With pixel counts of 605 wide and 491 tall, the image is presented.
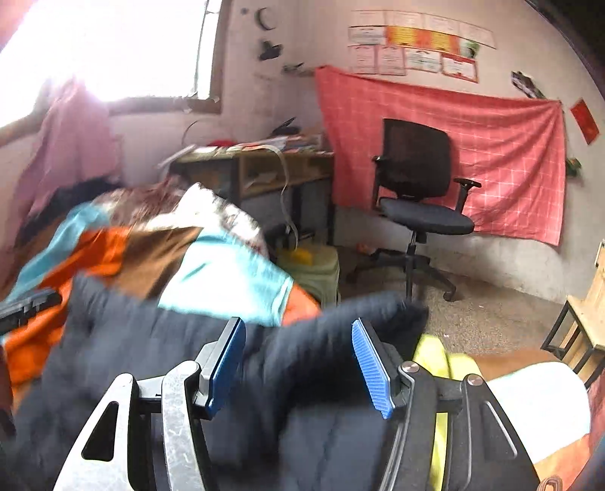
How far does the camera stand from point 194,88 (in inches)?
32.07

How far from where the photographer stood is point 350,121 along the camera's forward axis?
4.233 feet

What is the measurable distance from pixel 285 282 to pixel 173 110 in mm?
871

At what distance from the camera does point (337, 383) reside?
20.6cm

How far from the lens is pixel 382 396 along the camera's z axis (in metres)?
0.070

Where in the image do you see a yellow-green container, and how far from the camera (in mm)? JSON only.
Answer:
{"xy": [310, 268], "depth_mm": 820}

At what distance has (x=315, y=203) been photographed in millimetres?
1693

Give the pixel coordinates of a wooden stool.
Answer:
[582, 321]

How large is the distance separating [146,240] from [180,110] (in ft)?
2.355

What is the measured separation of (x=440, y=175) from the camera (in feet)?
3.628

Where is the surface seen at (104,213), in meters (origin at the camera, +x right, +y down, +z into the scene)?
(-0.475, -0.118, 0.410)

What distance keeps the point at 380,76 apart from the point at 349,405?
69.02 inches

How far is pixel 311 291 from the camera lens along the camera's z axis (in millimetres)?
831

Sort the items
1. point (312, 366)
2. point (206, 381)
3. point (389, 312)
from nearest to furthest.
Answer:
point (206, 381)
point (312, 366)
point (389, 312)

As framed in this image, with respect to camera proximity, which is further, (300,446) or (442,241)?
(442,241)

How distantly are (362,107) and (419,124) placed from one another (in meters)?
0.387

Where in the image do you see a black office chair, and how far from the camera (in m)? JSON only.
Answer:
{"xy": [416, 192], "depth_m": 1.224}

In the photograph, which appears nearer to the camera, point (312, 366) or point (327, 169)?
point (312, 366)

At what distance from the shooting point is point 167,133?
0.718 meters

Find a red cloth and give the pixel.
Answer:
(491, 150)

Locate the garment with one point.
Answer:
(151, 347)

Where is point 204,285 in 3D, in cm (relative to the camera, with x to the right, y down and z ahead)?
(-14.6, 3.6, 33.8)

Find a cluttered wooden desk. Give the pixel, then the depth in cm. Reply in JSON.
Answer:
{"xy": [257, 162], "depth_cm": 72.9}
